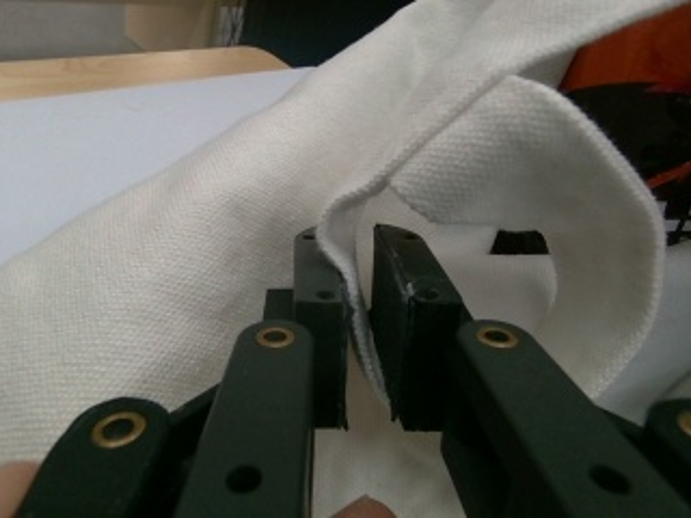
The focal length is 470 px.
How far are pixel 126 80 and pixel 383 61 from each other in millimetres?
287

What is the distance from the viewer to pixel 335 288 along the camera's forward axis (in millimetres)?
89

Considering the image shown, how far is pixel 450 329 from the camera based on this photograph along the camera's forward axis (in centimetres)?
8.3

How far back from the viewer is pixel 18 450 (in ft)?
0.30

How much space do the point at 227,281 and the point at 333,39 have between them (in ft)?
4.48

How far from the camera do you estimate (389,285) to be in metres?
0.09

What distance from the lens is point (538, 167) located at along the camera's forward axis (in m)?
0.09

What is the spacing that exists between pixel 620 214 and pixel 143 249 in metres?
0.11

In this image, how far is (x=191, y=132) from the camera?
0.994 feet

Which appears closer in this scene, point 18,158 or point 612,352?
point 612,352

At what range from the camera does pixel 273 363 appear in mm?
69

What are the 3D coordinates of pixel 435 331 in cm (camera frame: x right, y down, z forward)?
(1.5, 1.3, 8.3)

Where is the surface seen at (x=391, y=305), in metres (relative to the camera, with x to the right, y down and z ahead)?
(0.009, 0.009, 0.091)

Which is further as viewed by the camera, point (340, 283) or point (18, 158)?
point (18, 158)

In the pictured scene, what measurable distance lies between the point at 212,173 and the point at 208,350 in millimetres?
58

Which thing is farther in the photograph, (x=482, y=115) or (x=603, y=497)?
(x=482, y=115)

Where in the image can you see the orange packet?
(681, 130)

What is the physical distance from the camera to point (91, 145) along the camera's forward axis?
26.3cm
